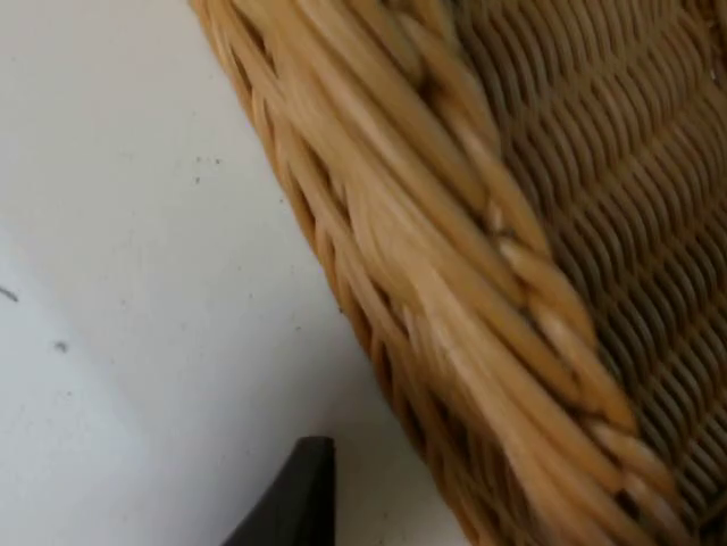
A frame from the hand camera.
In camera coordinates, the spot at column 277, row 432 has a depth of 5.1 inches.
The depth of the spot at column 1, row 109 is 4.4 inches.
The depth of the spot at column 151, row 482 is 4.7 inches.
